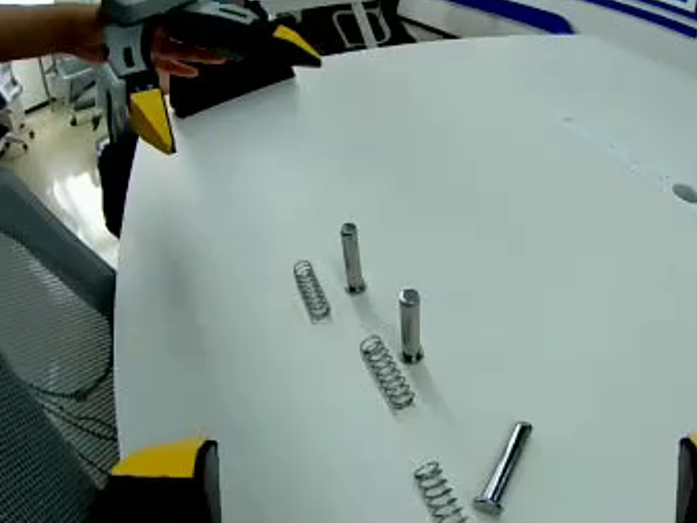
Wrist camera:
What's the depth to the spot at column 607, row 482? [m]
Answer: 0.194
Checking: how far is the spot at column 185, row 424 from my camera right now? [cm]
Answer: 26.2
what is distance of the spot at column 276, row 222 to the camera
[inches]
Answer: 16.4
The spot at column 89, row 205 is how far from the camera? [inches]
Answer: 83.9
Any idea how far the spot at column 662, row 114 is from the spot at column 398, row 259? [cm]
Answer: 57.2
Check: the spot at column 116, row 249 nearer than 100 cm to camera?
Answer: No.
